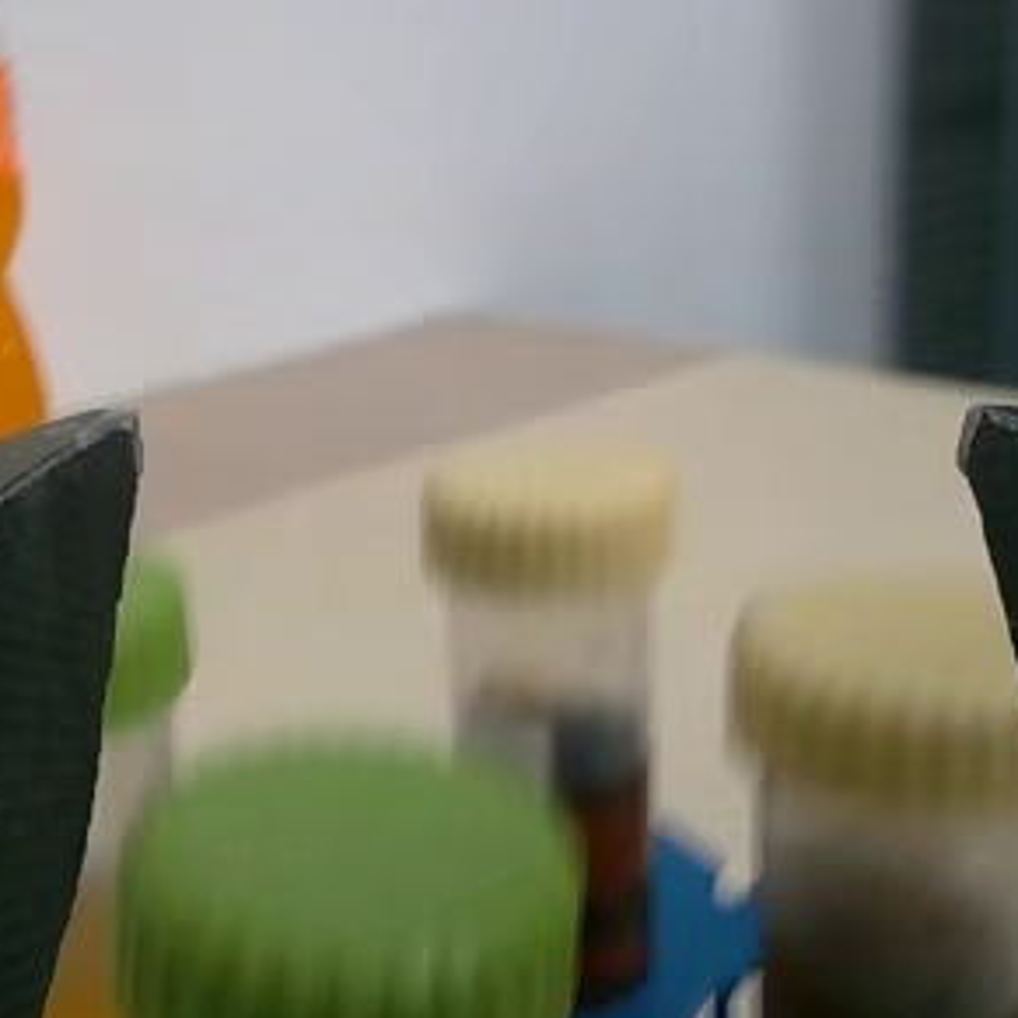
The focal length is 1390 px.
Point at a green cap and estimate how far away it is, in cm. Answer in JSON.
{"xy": [348, 911], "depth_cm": 9.8}
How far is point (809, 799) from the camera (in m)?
0.133
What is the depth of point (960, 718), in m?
0.129
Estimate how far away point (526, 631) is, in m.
0.187
